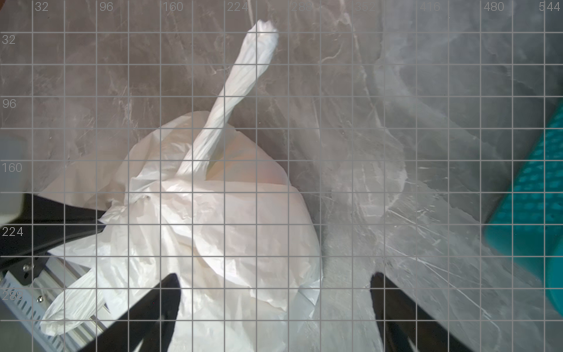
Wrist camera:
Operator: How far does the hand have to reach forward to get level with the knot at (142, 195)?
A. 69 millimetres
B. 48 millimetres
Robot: A
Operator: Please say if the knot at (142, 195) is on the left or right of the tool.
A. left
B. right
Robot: A
